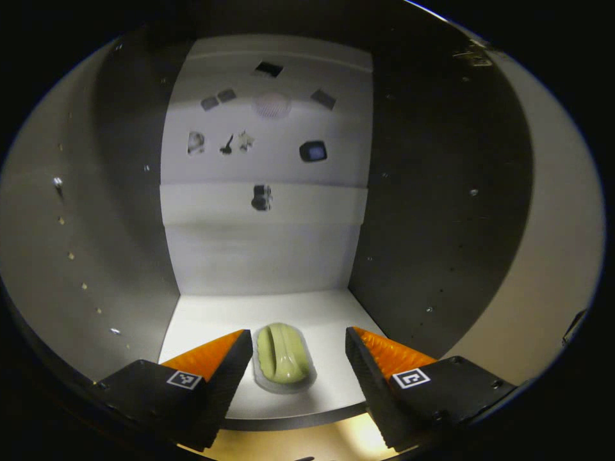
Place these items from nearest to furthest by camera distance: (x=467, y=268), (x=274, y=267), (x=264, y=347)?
1. (x=467, y=268)
2. (x=264, y=347)
3. (x=274, y=267)

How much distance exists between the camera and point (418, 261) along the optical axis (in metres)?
0.233

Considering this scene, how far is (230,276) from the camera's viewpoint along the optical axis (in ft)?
1.120

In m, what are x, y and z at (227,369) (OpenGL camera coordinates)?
(-0.045, -0.091, -0.086)

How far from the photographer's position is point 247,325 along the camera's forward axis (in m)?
0.278

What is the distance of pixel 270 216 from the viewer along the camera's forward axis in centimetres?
32.2

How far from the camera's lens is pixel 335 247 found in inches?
14.63

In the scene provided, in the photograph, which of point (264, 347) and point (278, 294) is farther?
point (278, 294)

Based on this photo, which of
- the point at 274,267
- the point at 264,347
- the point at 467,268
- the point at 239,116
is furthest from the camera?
the point at 274,267

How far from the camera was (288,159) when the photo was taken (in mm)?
306

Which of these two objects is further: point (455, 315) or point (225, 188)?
point (225, 188)

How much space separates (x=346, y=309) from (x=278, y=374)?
0.196 meters

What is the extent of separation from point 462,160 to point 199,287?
1.502ft

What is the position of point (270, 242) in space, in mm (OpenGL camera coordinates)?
(-63, -24, -337)

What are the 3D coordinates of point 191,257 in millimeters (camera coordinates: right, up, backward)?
(-201, -54, -314)

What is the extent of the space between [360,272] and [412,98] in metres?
0.354

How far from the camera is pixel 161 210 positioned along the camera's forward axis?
0.896 feet

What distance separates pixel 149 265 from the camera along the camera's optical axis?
22.4 cm

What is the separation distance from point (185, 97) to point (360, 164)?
33.6 cm

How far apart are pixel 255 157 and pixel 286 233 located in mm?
149

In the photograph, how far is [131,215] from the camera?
181mm

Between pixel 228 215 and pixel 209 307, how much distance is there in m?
0.187

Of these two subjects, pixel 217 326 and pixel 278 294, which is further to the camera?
pixel 278 294
